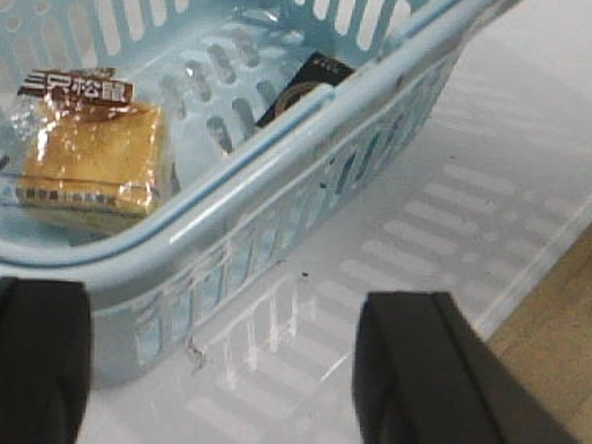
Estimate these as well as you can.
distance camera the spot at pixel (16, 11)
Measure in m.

~0.400 metres

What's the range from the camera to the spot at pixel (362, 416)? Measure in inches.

~4.5 inches

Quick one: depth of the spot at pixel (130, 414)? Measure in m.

~0.398 metres

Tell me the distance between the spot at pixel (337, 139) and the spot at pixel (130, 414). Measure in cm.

~20.1 centimetres

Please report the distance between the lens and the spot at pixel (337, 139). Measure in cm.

~27.7 centimetres

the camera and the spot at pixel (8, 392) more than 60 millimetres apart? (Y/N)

Y

